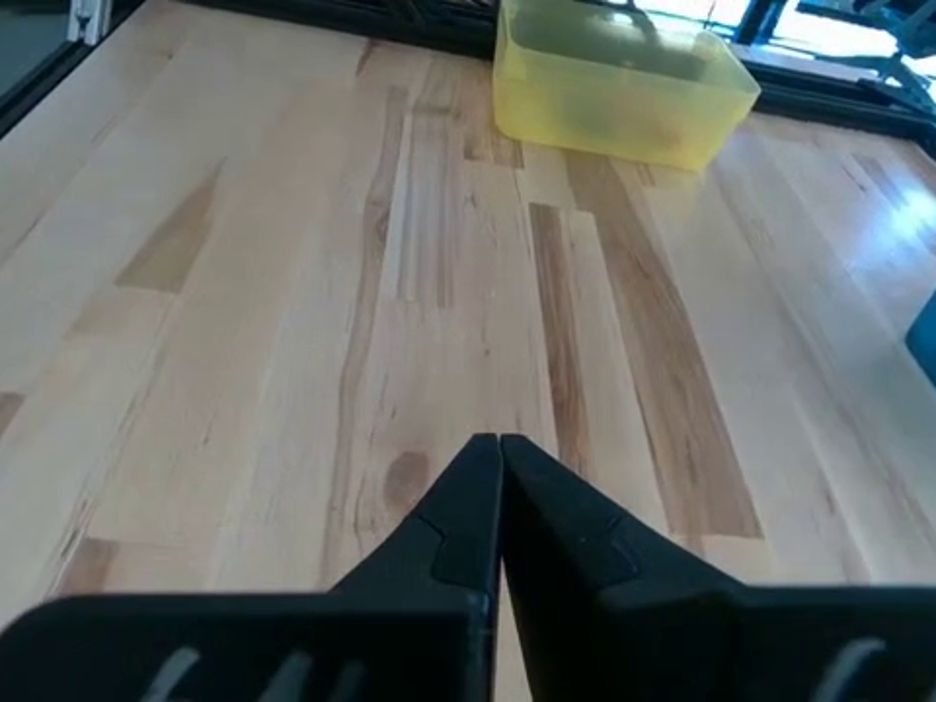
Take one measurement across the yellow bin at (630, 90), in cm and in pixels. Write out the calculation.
Real size ≈ 18.4 cm
Edges: (496, 60), (750, 107)
Size in pixels = √((750 - 496)² + (107 - 60)²) = 258 px
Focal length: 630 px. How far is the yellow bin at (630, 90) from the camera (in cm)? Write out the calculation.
Distance = focal length × real size / size in pixels = 630 × 18.4 / 258 = 44.9 cm
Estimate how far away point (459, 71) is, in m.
0.532
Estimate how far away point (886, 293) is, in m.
0.414
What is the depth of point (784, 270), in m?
0.411
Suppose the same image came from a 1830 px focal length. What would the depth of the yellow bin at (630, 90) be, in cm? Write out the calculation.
Distance = focal length × real size / size in pixels = 1830 × 18.4 / 258 = 130.5 cm
